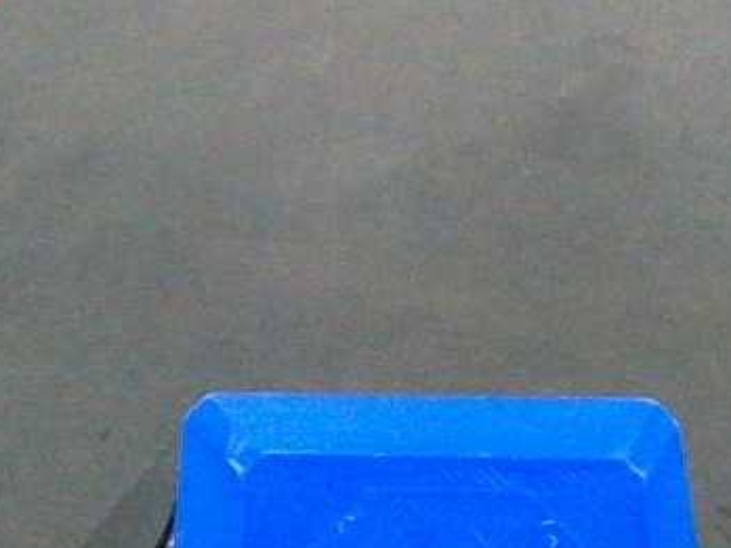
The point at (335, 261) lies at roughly nineteen inches from the camera.
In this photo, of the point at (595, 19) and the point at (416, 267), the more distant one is the point at (595, 19).
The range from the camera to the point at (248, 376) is sixteen inches.
